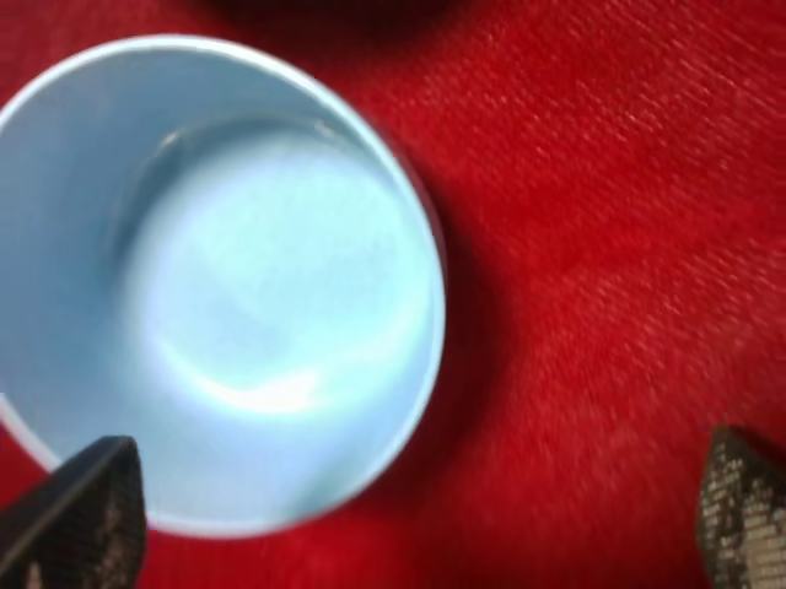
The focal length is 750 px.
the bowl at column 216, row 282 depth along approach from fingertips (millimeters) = 101
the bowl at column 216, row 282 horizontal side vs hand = left
